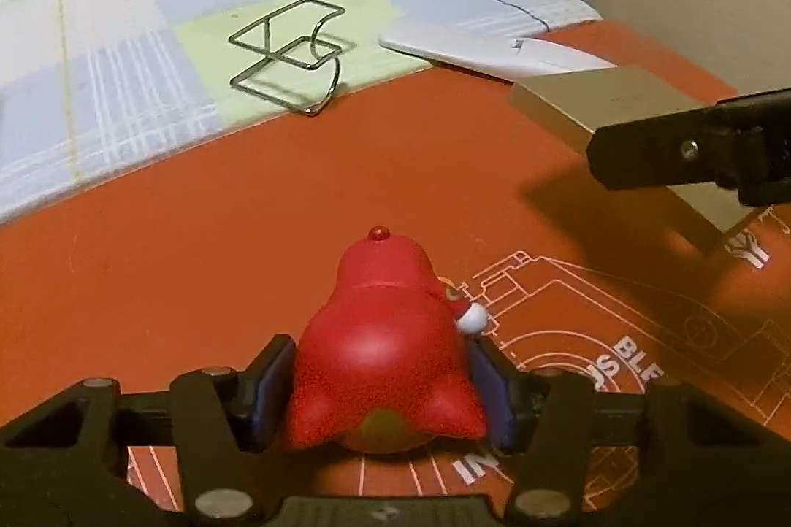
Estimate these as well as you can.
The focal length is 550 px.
Please report the distance between the lens and the small red figurine. I need it in inches.
Answer:
4.7
Judging by the image, how wide do you think the small red figurine is in inches?
Answer:
1.6
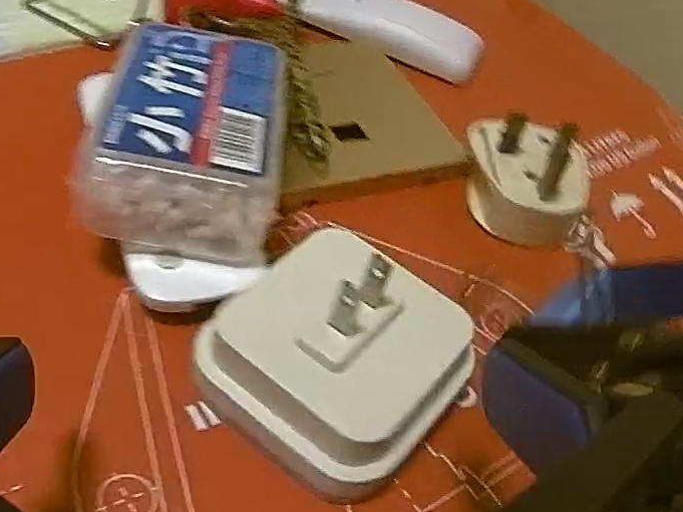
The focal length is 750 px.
Please report the distance between the lens and the white adapter seen at [338, 359]. I need it in inches.
Answer:
7.1
Judging by the image, how wide do you think the white adapter seen at [338, 359] is in inches?
Answer:
2.4
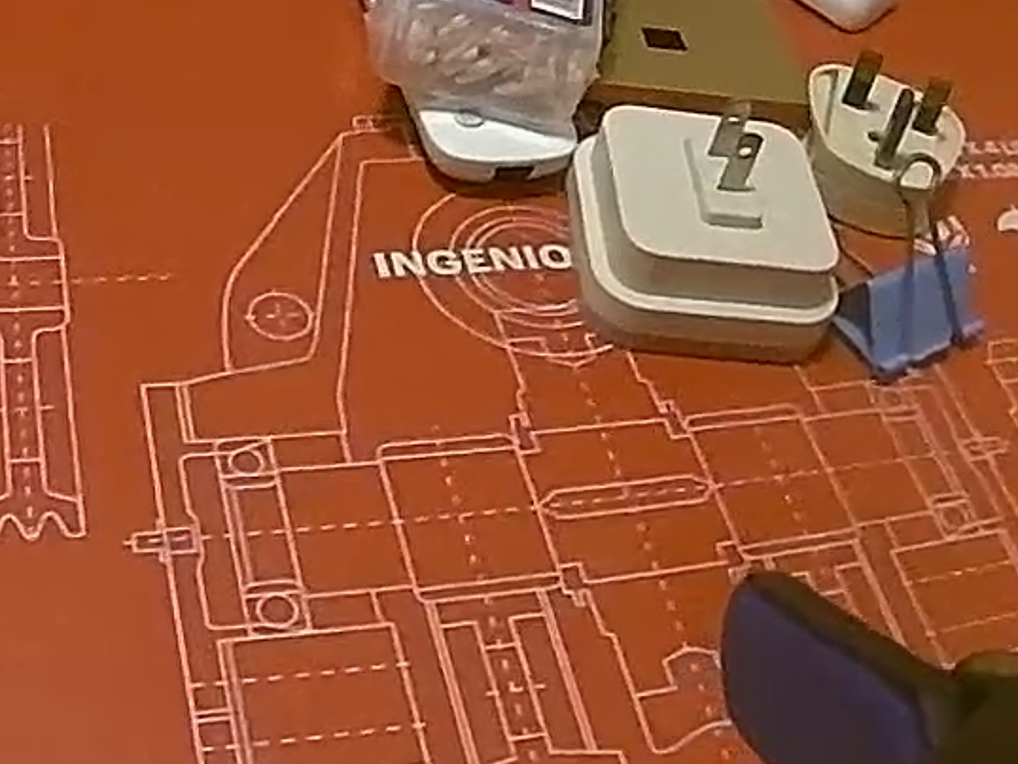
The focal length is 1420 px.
Please report the distance between the lens and the white adapter seen at [708, 248]. I need it in inches.
Answer:
12.5
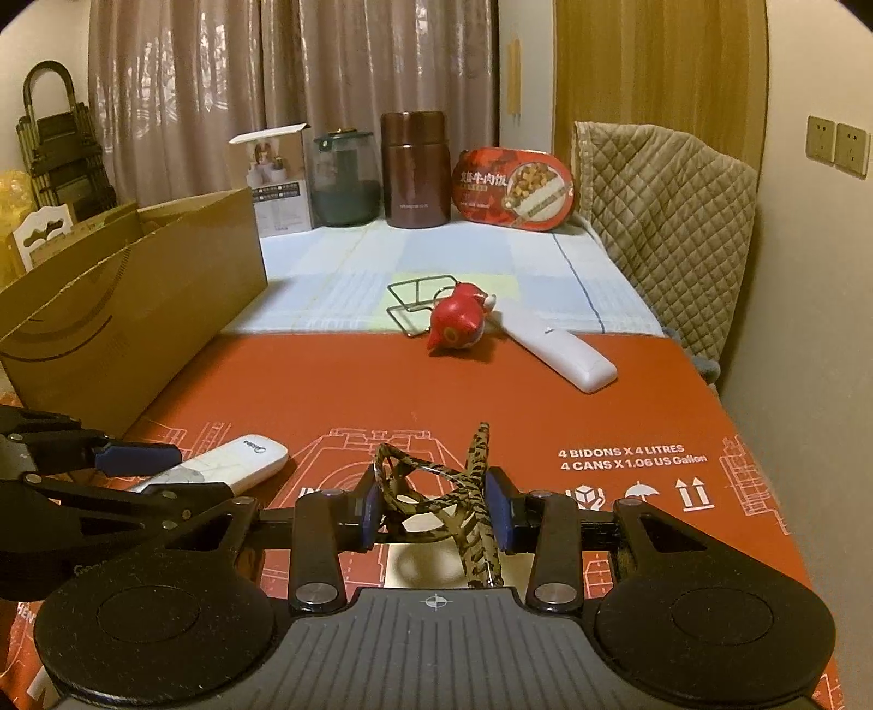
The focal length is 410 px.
Please report the distance between the lens and the leopard-print strap. I need it in inches.
Answer:
4.8
